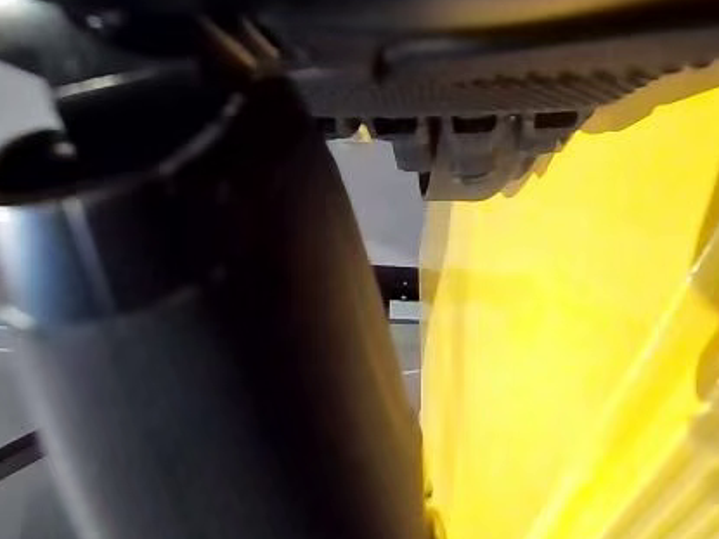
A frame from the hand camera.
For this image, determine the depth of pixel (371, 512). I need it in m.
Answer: 0.070 m
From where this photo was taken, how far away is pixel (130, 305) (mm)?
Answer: 51 mm
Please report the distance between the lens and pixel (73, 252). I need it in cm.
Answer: 5.0 cm
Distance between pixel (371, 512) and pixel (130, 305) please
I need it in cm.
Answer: 4.1 cm
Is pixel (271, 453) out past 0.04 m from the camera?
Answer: yes
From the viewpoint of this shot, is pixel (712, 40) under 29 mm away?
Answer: no
